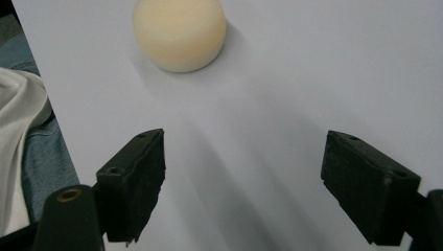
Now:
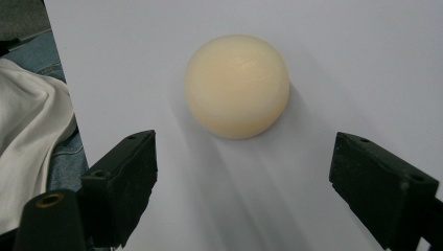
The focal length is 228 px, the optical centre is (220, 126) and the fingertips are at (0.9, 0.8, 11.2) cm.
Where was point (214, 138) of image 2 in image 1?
[167, 74]
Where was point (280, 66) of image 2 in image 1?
[213, 1]
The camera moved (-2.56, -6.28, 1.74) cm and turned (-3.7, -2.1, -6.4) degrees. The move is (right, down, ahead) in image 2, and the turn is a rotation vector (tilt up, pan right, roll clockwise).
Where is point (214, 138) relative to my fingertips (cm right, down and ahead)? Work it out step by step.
Match in image 1: (167, 74)
Lens distortion: small
With the camera's turn undone = (167, 74) rotated by (3.7, 2.1, 6.4) degrees = (182, 54)
Disparity in y = 54 − 138 = -84 px
Pixels from centre = 54 − 126 = -72 px
Depth = (focal length × move down − pixels from centre × move ahead) ÷ disparity = (228 × (-6.28) − (-72) × 1.74) ÷ (-84) = (-1431.84 − (-125.28)) ÷ (-84) = -1306.56 ÷ (-84) = 15.6 cm
Right of the camera = (x − centre x) × depth ÷ focal length = (214 − 220) × 15.6 ÷ 228 = -0.4 cm
Down from the camera = (y − centre y) × depth ÷ focal length = (138 − 126) × 15.6 ÷ 228 = 0.8 cm
Offset = (right, down, depth) − fingertips = (-0.4, 0.8, 15.6) − (0.9, 0.8, 11.2) = (-1.3, 0.0, 4.4) cm
Is that point where the fingertips would close? no
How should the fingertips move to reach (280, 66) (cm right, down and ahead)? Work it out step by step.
Match in image 1: (213, 1)
Lens distortion: small
With the camera's turn undone = (213, 1) rotated by (3.7, 2.1, 6.4) degrees = (237, -18)
Disparity in y = -18 − 66 = -84 px
Pixels from centre = -18 − 126 = -144 px
Depth = (focal length × move down − pixels from centre × move ahead) ÷ disparity = (228 × (-6.28) − (-144) × 1.74) ÷ (-84) = (-1431.84 − (-250.56)) ÷ (-84) = -1181.28 ÷ (-84) = 14.1 cm
Right of the camera = (x − centre x) × depth ÷ focal length = (280 − 220) × 14.1 ÷ 228 = 3.7 cm
Down from the camera = (y − centre y) × depth ÷ focal length = (66 − 126) × 14.1 ÷ 228 = -3.7 cm
Offset = (right, down, depth) − fingertips = (3.7, -3.7, 14.1) − (0.9, 0.8, 11.2) = (2.8, -4.5, 2.9) cm
Is that point where the fingertips would close? no
